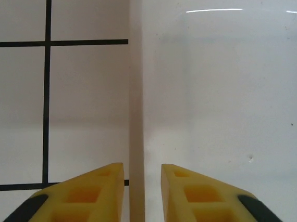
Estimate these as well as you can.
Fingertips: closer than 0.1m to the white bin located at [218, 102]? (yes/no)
yes
